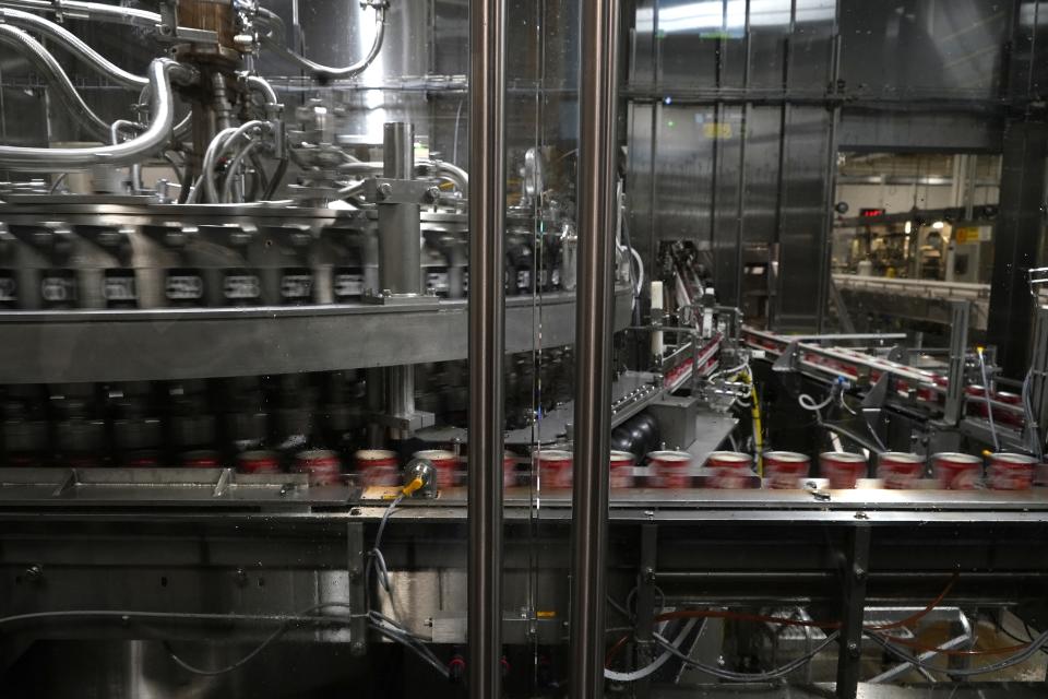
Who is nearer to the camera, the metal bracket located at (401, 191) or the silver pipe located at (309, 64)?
The metal bracket
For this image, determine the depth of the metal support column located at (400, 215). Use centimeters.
Roughly 136.7 centimeters
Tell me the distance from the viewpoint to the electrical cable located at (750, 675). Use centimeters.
Roughly 143.2 centimeters
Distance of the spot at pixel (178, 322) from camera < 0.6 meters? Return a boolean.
False
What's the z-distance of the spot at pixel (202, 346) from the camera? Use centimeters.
Roughly 129.2 centimeters
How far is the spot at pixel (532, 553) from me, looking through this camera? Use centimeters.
Roughly 96.6 centimeters
